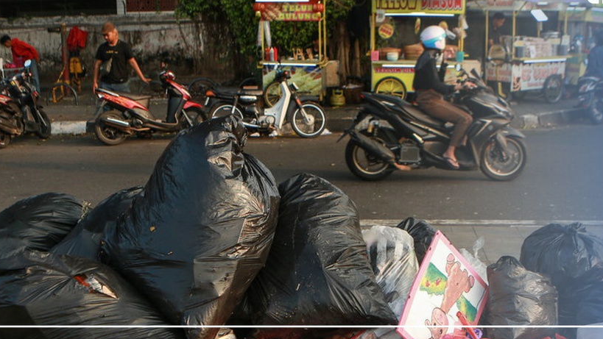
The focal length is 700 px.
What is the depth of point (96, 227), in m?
2.783
